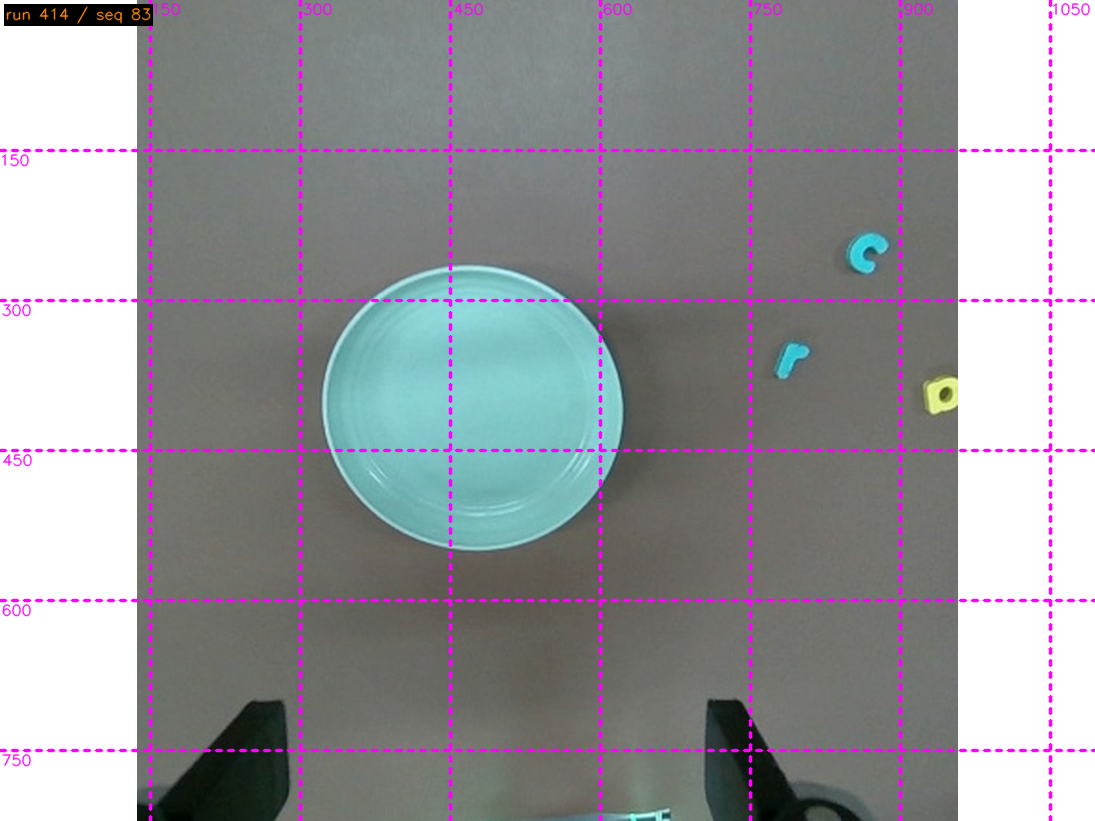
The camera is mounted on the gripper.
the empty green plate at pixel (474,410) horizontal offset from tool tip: left: 0.038 m
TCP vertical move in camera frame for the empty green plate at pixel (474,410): up
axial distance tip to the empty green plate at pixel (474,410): 0.330 m
